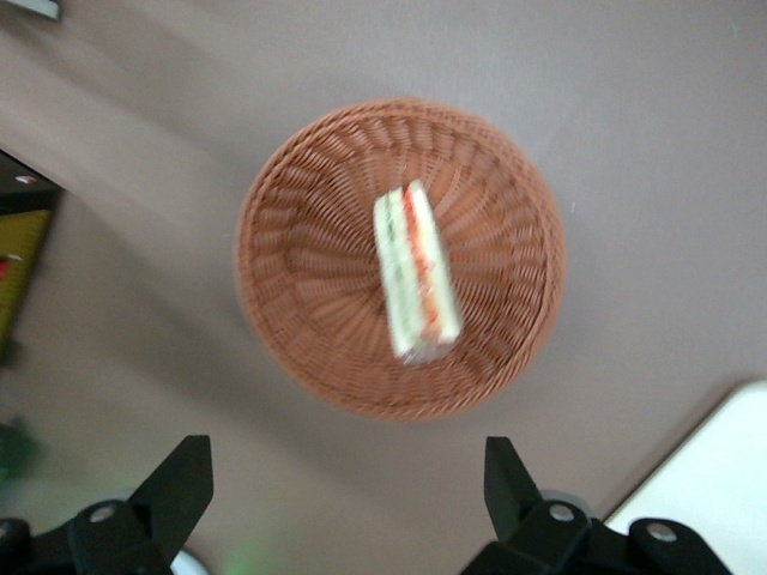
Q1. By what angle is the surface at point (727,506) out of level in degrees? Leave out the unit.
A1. 0

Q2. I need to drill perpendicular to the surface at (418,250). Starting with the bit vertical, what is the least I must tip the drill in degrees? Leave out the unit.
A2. 41

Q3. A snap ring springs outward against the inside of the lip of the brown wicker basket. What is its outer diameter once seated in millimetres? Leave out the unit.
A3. 274

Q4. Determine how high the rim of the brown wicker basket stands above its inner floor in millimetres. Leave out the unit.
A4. 46

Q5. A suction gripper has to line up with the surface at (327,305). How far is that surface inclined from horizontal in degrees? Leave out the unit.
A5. 2

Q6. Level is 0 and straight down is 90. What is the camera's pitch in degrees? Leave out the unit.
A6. 72

